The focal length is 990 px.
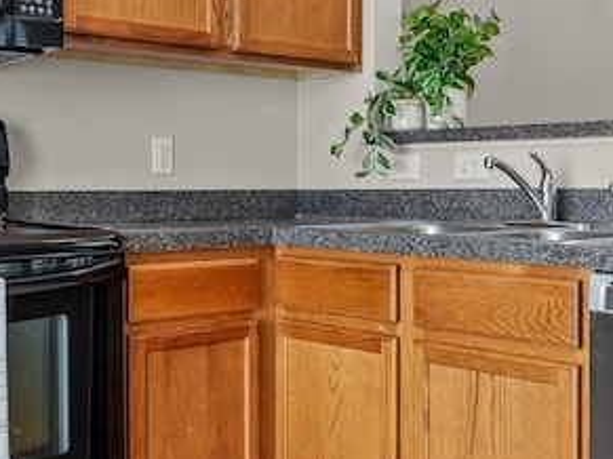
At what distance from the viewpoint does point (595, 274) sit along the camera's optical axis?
6.00ft

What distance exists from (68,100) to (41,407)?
98cm

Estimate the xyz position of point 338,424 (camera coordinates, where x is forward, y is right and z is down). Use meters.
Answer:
(2.41, 0.08, 0.47)

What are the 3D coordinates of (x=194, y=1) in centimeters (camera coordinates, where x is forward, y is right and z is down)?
(263, -30, -61)

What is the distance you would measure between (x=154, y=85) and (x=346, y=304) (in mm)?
996

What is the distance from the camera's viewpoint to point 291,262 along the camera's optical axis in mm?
2521

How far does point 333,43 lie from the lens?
2947 millimetres

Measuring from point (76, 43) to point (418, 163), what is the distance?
1.02 meters

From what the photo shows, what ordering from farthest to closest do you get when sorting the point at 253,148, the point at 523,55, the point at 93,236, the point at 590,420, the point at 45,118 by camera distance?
the point at 523,55 > the point at 253,148 > the point at 45,118 > the point at 93,236 > the point at 590,420

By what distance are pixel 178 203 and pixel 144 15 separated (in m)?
0.64

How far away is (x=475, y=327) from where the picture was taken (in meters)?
2.05

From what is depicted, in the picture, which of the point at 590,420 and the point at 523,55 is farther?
the point at 523,55

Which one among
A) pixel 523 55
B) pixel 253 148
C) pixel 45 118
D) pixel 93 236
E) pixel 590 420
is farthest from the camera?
pixel 523 55

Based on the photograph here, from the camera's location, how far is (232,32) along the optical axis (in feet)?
8.92

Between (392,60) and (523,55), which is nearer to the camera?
(392,60)

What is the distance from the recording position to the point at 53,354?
2.12 m

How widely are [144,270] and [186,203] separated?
0.70 metres

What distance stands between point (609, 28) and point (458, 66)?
1.63 metres

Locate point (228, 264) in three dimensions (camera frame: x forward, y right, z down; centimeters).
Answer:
(247, -19, 9)

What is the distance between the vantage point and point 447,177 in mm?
2816

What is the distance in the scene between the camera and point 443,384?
2128mm

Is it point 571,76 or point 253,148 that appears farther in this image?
point 571,76

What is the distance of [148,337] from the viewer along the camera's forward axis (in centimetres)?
234
